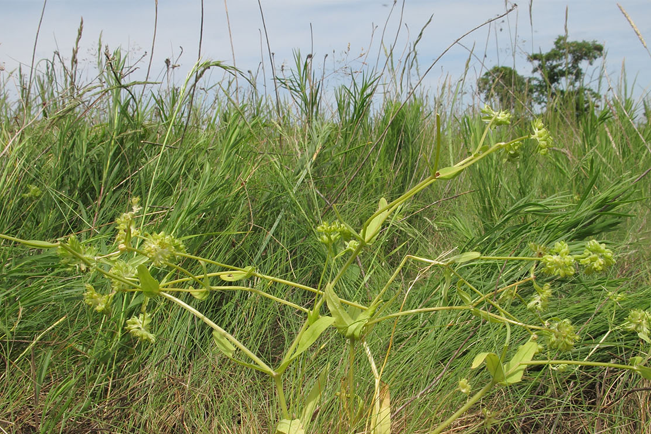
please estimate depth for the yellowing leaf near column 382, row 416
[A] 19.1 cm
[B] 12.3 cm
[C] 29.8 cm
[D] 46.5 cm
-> C
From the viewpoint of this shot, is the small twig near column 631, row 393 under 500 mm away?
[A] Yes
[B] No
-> A
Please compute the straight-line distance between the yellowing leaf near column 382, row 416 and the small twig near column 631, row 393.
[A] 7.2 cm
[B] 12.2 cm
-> B
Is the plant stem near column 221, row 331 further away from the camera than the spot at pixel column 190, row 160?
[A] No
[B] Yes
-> A
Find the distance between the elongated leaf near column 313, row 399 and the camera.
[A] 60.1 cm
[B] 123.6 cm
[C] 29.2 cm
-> C
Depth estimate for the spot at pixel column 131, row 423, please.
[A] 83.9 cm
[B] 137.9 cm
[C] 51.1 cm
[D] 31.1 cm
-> D
